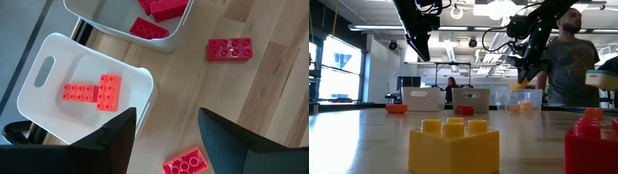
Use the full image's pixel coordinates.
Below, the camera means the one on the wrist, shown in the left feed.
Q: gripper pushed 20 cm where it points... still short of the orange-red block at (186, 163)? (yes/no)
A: No
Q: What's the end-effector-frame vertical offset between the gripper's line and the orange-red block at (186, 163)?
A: 13.2 cm down
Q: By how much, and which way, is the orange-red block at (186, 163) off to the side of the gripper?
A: 3.6 cm to the right
